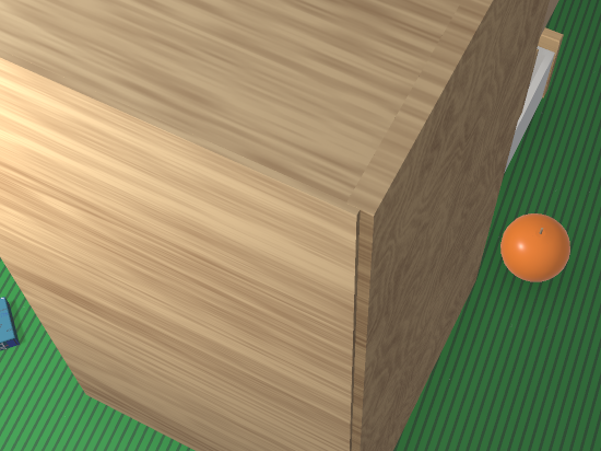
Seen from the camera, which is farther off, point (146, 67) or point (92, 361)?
point (92, 361)
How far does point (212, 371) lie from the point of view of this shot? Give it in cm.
80.8
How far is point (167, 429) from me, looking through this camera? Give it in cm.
105.9
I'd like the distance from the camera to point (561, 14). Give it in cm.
131.9
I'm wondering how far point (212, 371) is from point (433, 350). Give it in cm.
29.2
